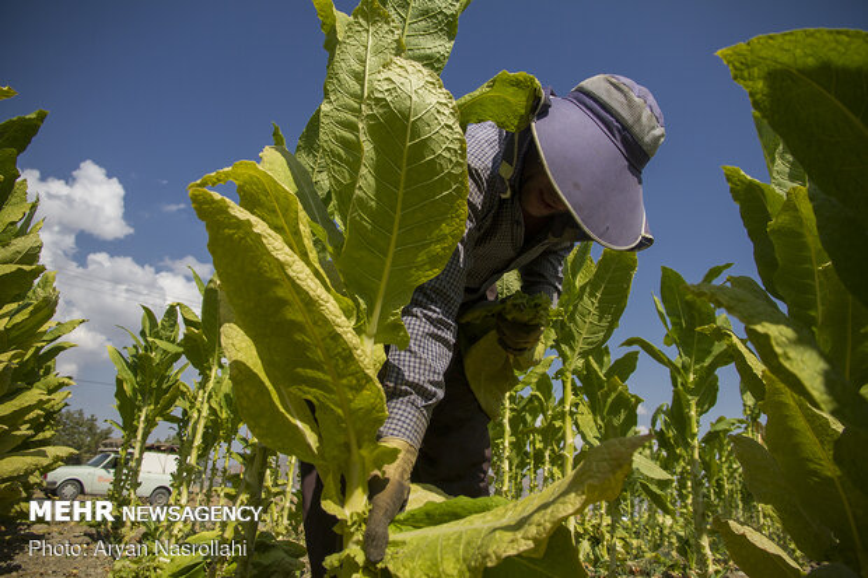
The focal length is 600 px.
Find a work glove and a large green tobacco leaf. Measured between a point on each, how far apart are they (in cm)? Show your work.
Work glove: at (388, 497), depth ≈ 86.5 cm
Large green tobacco leaf: at (297, 344), depth ≈ 80.9 cm
Difference in the image plane ≈ 25.6 cm
Depth difference = 86.5 - 80.9 = 5.6 cm
Total distance = √(difference in the image plane² + depth difference²) = √(25.6² + 5.6²) = 26.2 cm
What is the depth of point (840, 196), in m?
0.612
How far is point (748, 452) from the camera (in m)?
0.801
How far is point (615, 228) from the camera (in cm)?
129.2
